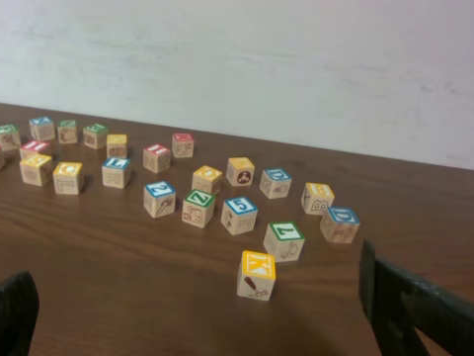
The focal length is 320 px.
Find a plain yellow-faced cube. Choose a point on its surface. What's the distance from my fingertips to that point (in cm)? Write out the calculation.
Where the fingertips would meet: at (189, 294), depth ≈ 9.5 cm
Plain yellow-faced cube: at (317, 198), depth ≈ 40.9 cm
Ahead = object depth − fingertip depth = 40.9 − 9.5 = 31.4 cm
Right of the fingertips ≈ 16.3 cm
Down from the fingertips ≈ -0.7 cm
Straight-line distance = √(ahead² + right² + down²) = √(31.4² + 16.3² + (-0.7)²) = 35.4 cm
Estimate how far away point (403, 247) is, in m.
0.379
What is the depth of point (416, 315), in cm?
7.2
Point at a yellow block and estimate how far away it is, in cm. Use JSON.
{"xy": [116, 138], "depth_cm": 49.4}
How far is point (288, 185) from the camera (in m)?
0.441
